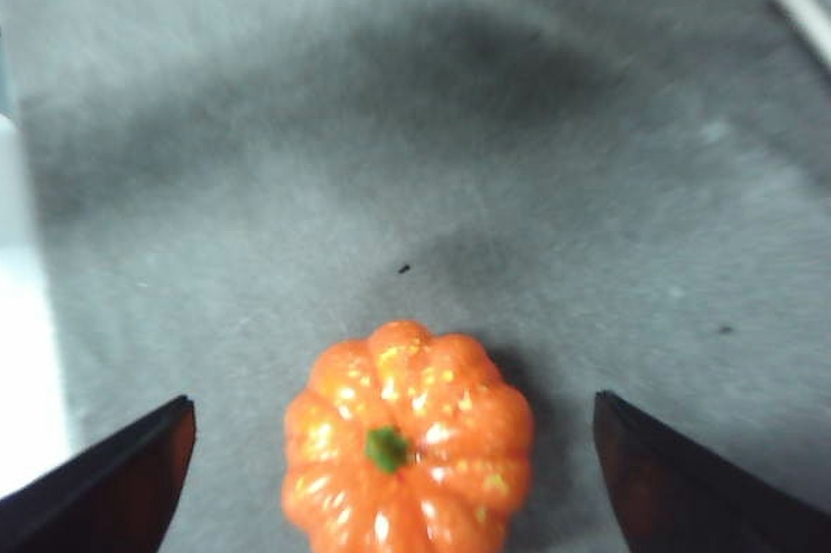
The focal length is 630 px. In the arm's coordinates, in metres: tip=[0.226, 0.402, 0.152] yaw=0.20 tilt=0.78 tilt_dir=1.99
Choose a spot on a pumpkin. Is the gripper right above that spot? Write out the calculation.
Pumpkin: at (408, 452)
Going straight down, the gripper lands at: (441, 450)
Offset right in the picture ≈ -0.009 m
Offset up in the picture ≈ 0.000 m
Picture right, in the arm's axes = (cos(yaw), sin(yaw)) = (cos(0.20), sin(0.20)) = (0.980, 0.199)
Picture up, in the arm's axes = (-sin(yaw), cos(yaw)) = (-0.199, 0.980)
Move = offset right * picture right + offset up * picture up = -0.009 * (0.980, 0.199) + 0.000 * (-0.199, 0.980) = (-0.009, -0.002) m
Target = tip + move = (0.226, 0.402) + (-0.009, -0.002) = (0.217, 0.400) m
Distance to move = sqrt((-0.009)^2 + (-0.002)^2) = 0.009 m
Lined up (within 0.02 m)? 0.009 < 0.02, so yes
